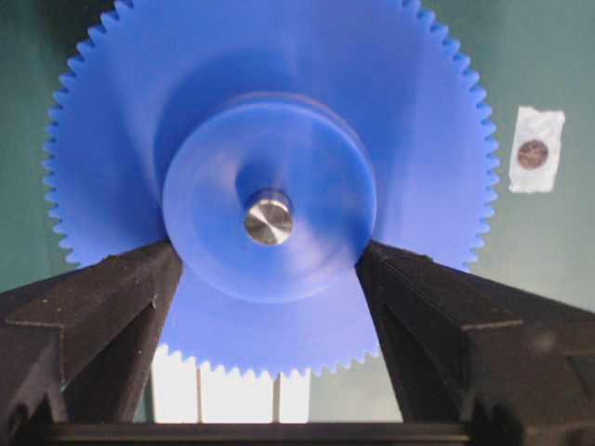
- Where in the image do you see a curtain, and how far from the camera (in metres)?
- The camera can't see the curtain from here.
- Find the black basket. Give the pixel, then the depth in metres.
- This image doesn't seem to have a black basket in it.
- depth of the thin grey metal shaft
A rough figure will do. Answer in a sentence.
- From the viewpoint of this photo, the thin grey metal shaft is 0.14 m away.
